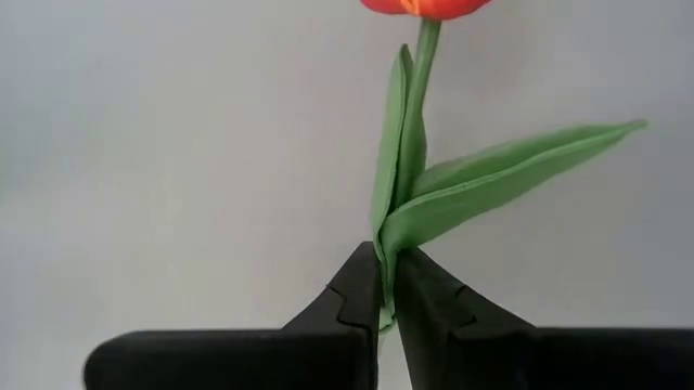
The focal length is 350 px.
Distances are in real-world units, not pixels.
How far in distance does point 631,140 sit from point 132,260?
0.232 metres

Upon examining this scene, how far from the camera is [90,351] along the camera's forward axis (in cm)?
21.1

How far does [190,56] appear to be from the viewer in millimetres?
154

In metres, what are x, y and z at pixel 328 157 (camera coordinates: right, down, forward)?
(-0.011, -0.016, 0.150)

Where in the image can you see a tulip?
(426,5)

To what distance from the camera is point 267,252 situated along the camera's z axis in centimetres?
16.8

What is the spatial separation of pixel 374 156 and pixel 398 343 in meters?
0.086

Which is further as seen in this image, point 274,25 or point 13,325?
point 13,325

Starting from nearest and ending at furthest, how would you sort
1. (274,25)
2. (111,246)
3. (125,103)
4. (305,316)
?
(305,316) < (274,25) < (125,103) < (111,246)

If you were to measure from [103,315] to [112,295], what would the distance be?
0.017 metres

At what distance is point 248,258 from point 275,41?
99 millimetres

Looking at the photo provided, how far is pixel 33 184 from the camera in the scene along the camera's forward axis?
0.630 feet

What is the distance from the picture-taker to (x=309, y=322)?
0.059 m

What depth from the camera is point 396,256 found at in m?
0.093

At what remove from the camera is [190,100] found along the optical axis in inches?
6.24

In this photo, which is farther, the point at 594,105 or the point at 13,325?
the point at 13,325

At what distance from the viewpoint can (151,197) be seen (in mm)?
176

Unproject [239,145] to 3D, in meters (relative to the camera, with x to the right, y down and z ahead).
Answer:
(-0.051, -0.022, 0.158)
